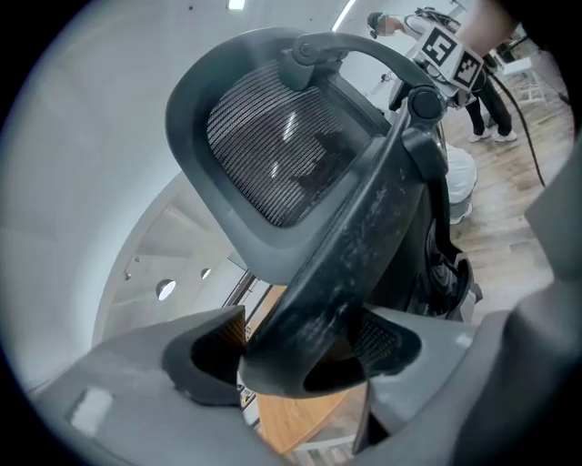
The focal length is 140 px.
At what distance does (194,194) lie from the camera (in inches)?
143.88

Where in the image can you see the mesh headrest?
[272, 154]

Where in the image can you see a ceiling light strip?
(344, 12)
